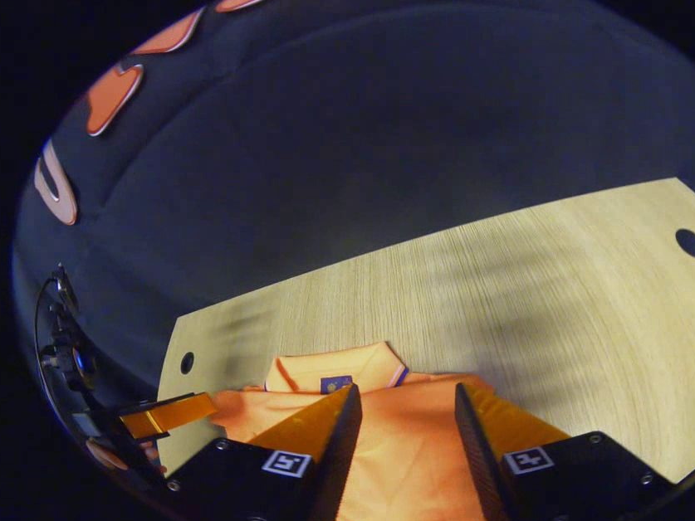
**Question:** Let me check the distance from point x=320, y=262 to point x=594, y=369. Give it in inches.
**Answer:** About 14.4in

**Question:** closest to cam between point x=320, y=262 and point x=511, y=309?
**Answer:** Point x=511, y=309

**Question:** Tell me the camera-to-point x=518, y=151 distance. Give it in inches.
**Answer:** About 8.1in

